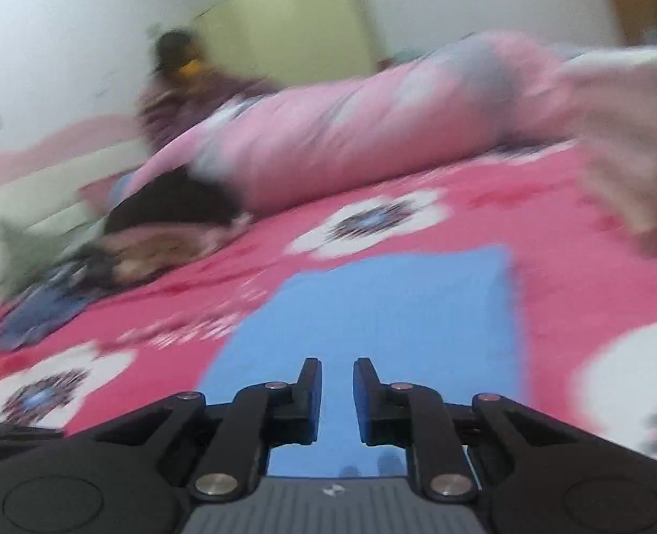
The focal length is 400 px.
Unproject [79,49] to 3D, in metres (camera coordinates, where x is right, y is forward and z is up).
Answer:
(-1.284, 1.535, 1.137)

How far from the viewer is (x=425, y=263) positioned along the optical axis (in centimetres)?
39.0

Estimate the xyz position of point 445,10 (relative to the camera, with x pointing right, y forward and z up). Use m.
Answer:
(0.759, 2.162, 1.705)

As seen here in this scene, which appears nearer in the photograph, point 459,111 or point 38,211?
point 459,111

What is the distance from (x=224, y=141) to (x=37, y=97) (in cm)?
127.4

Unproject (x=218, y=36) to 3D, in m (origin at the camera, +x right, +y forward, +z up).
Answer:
(-0.783, 2.426, 1.644)

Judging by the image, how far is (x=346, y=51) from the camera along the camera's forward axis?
2177 mm

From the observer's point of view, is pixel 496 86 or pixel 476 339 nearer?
pixel 476 339

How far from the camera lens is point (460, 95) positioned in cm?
72.2

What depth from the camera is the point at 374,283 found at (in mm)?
383

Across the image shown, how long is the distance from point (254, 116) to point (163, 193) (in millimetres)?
273

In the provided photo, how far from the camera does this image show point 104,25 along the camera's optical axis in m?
1.680

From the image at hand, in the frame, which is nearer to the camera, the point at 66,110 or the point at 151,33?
the point at 66,110

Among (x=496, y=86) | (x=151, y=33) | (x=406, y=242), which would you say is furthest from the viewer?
(x=151, y=33)

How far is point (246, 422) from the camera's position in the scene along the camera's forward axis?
77 mm

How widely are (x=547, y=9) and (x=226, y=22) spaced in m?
2.161

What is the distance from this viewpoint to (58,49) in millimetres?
1420

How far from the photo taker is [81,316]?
2.179 ft

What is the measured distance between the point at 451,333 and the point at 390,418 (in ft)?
0.639

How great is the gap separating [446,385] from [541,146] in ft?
2.383

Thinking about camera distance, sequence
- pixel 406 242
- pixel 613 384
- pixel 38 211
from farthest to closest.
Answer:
pixel 38 211 > pixel 406 242 > pixel 613 384

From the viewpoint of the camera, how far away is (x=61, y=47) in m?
1.435

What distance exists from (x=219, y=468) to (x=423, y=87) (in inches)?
32.18
